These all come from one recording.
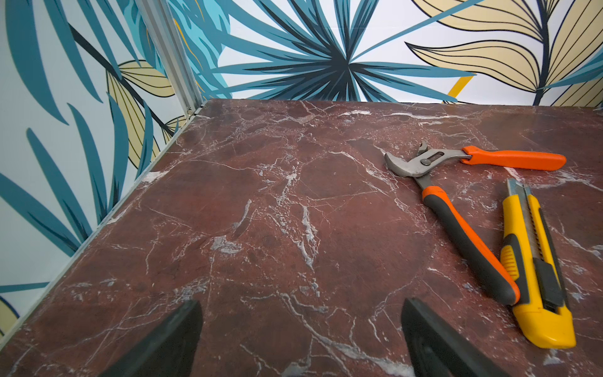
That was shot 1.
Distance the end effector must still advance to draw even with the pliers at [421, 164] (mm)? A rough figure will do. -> approximately 177 millimeters
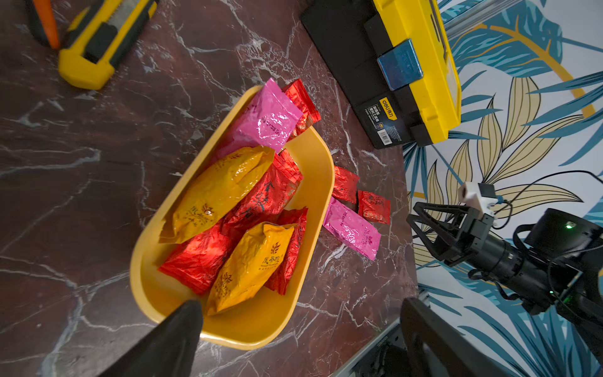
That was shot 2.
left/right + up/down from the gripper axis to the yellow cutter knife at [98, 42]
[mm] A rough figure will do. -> left 174 millimeters / up 111 millimeters
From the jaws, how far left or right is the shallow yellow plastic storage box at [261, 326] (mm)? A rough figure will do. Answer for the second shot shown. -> left 41 millimeters
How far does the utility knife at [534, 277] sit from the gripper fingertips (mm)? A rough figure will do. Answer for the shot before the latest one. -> approximately 191 millimeters
